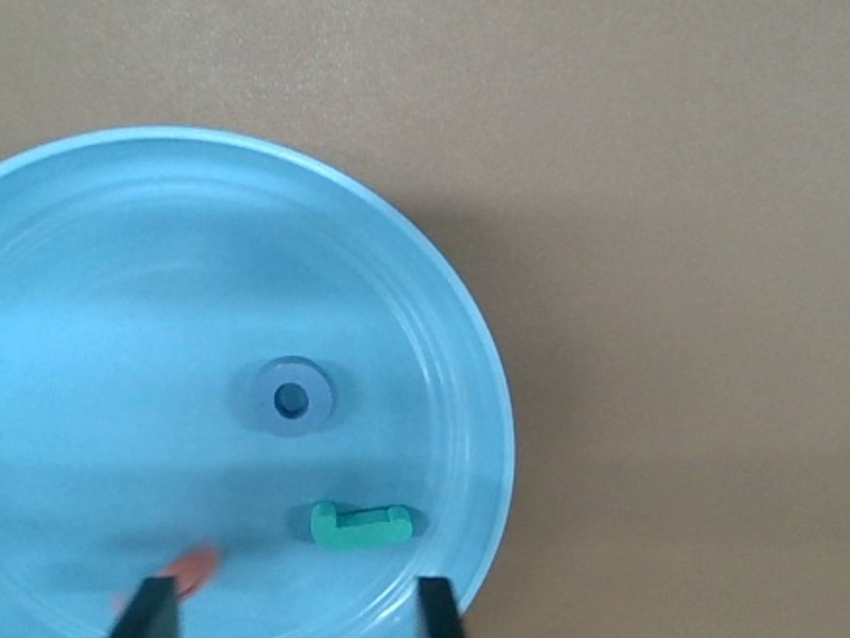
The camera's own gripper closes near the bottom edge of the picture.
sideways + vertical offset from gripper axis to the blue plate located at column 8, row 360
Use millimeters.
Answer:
Left by 91 mm and up by 48 mm
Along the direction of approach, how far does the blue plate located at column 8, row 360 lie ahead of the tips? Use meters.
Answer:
0.066 m
